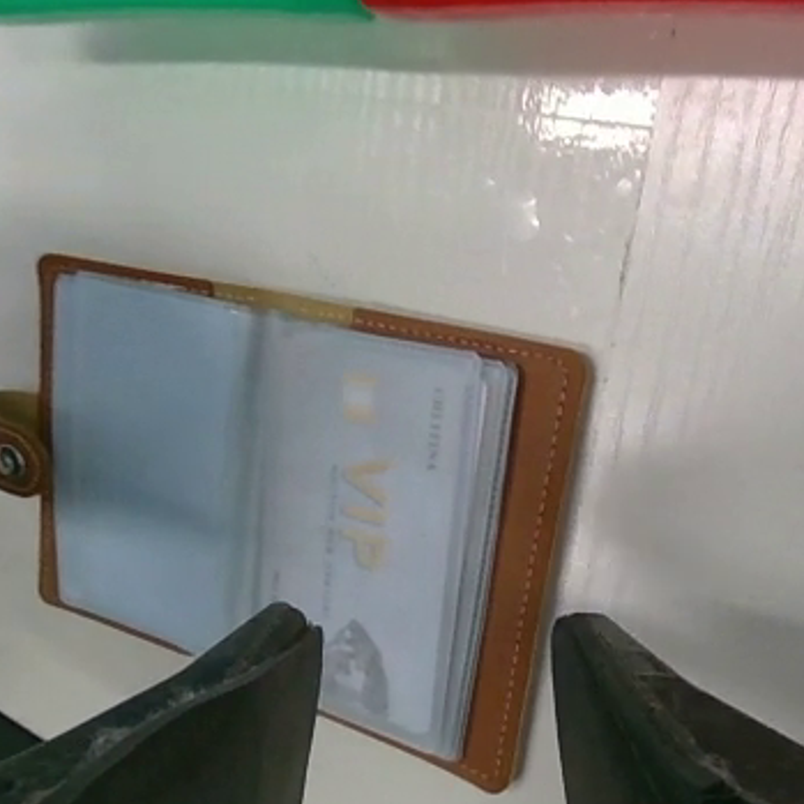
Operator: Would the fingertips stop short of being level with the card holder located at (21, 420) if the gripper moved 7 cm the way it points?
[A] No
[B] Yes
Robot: [B]
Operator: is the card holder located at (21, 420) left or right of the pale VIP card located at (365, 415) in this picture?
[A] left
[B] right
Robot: [A]
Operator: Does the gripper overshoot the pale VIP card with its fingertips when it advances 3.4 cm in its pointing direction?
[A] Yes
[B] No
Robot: [B]
